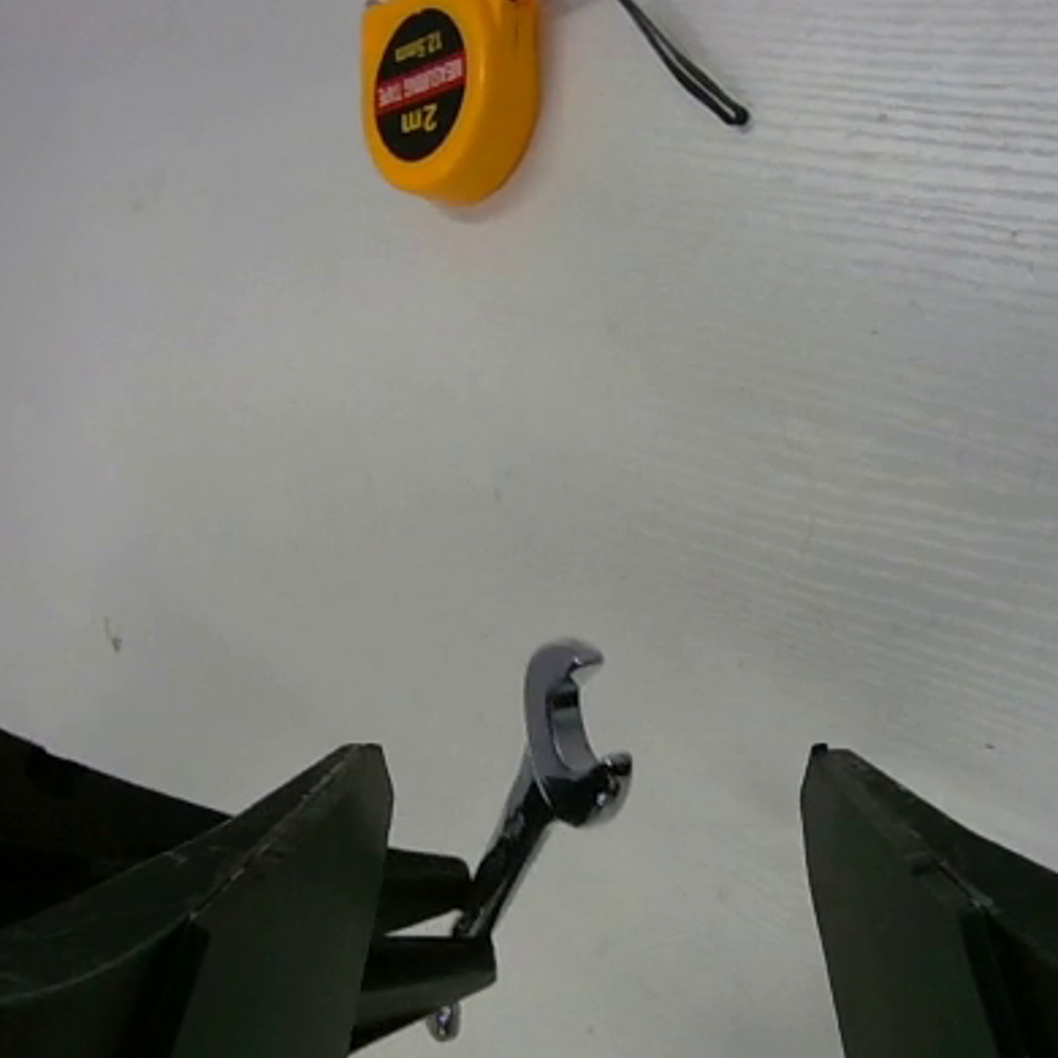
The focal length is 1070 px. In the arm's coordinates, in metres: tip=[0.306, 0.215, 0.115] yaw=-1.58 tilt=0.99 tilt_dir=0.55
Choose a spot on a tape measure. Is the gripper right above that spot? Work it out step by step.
Tape measure: at (451, 47)
Going straight down, the gripper lands at: (590, 769)
Gap right in the picture ≈ -0.122 m
Gap up in the picture ≈ 0.165 m
Picture right, in the arm's axes = (cos(yaw), sin(yaw)) = (cos(-1.58), sin(-1.58)) = (-0.009, -1.000)
Picture up, in the arm's axes = (-sin(yaw), cos(yaw)) = (1.000, -0.009)
Move = gap right × picture right + gap up × picture up = -0.122 × (-0.009, -1.000) + 0.165 × (1.000, -0.009) = (0.166, 0.121) m
Goal = tip + move = (0.306, 0.215) + (0.166, 0.121) = (0.472, 0.336) m
Distance to move = √(0.166² + 0.121²) = 0.205 m
Lined up (within 0.02 m)? 0.205 ≥ 0.02, so no
